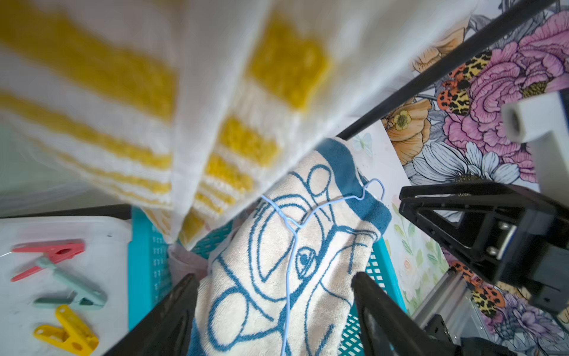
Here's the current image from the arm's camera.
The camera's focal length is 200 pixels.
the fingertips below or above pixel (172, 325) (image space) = Above.
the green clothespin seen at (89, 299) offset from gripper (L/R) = 20.9 centimeters left.
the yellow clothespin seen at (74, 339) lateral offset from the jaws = 20.8 centimeters left.
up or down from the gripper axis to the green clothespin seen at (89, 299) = Down.
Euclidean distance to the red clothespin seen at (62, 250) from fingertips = 28.2 centimeters.
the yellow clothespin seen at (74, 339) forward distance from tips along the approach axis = 4.7 centimeters.
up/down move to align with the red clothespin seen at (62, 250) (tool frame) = 8.9 centimeters down.
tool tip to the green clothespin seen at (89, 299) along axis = 7.5 centimeters.
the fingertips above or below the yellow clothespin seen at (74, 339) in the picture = Above.
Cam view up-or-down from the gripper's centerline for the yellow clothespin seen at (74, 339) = Down.
